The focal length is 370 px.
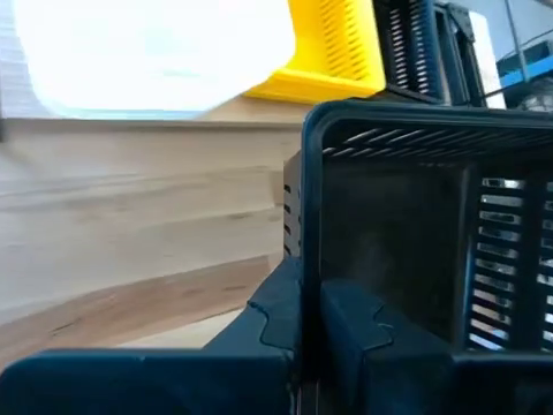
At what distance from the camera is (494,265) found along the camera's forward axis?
0.162 meters

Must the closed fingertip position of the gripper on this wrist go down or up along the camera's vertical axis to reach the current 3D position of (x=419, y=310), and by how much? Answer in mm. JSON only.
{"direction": "down", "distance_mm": 26}

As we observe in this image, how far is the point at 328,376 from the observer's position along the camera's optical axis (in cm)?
8.1

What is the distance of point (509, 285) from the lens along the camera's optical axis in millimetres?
156

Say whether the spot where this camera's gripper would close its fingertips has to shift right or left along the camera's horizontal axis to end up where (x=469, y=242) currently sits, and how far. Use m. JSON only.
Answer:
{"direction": "right", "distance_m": 0.078}

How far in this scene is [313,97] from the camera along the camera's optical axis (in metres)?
0.334

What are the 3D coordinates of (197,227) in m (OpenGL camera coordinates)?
(-0.071, -0.018, -0.336)

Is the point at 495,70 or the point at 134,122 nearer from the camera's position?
the point at 134,122

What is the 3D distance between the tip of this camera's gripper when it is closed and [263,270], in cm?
26.1

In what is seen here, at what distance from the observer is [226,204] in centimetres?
35.6

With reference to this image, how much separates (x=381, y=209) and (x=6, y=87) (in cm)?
24.7

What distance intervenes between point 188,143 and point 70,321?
6.88 inches

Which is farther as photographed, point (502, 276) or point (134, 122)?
point (134, 122)

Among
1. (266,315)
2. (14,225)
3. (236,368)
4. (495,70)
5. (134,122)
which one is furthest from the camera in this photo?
(495,70)

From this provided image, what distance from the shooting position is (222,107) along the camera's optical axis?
1.055 feet

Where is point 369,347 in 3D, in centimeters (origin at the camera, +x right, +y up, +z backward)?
(1.5, -2.2, -5.9)

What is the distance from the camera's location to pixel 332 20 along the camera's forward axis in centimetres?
37.8

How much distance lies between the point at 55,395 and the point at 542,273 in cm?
16.8

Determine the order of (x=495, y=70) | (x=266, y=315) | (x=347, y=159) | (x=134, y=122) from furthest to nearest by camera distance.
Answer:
(x=495, y=70), (x=134, y=122), (x=347, y=159), (x=266, y=315)

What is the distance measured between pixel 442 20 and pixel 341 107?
602 millimetres

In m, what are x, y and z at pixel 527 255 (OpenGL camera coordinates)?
(0.102, -0.020, -0.151)

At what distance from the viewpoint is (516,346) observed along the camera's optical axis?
15.1 cm

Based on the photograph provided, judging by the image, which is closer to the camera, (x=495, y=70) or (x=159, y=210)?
(x=159, y=210)

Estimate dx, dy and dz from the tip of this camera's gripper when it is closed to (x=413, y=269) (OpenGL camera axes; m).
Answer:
(0.051, -0.007, -0.056)

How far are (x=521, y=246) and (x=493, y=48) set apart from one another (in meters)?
0.692

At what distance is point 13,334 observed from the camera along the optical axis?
0.832ft
